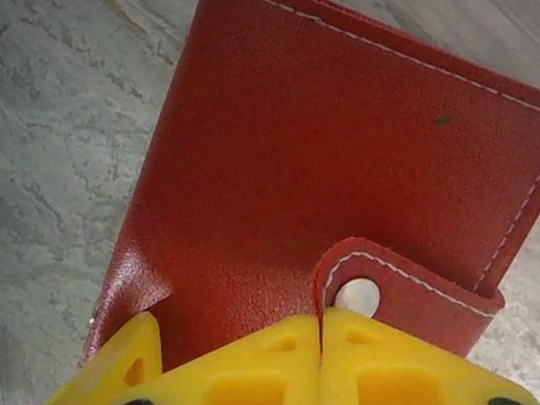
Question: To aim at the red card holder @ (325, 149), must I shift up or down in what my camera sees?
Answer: Up

